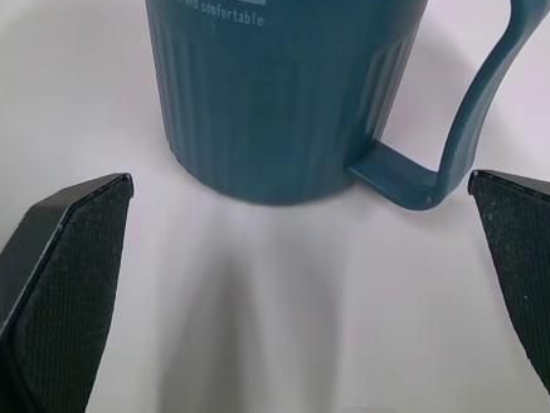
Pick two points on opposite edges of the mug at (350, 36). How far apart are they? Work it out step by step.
Real size ≈ 8.7 cm
Edges: (151, 36), (529, 36)
Size in pixels = 529 − 151 = 378 px
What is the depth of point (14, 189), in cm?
15.1
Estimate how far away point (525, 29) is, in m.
0.101
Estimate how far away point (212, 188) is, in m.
0.151
